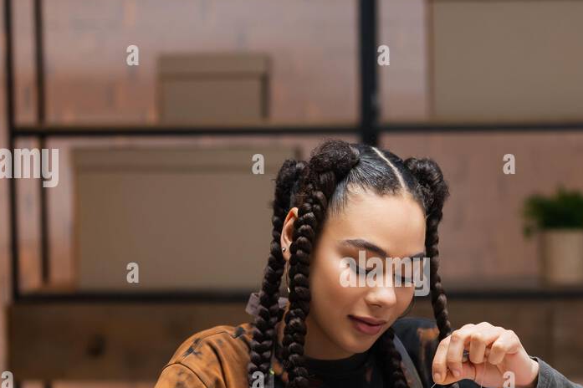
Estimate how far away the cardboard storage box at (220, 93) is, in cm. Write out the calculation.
Endpoints: (156, 88), (270, 88)
Real span: about 33.3 cm
Span in the image = 270 - 156 = 114 px
Focal length: about 1100 px
Depth = focal length * real span / span in the image = 1100 * 33.3 / 114 = 321.3 cm
